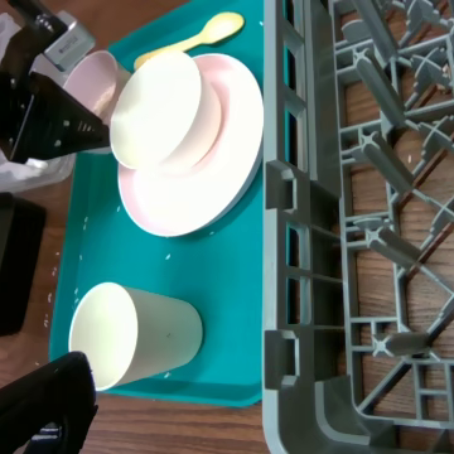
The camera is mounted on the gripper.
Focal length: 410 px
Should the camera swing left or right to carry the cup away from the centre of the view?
Right
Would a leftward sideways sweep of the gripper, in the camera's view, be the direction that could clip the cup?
Yes
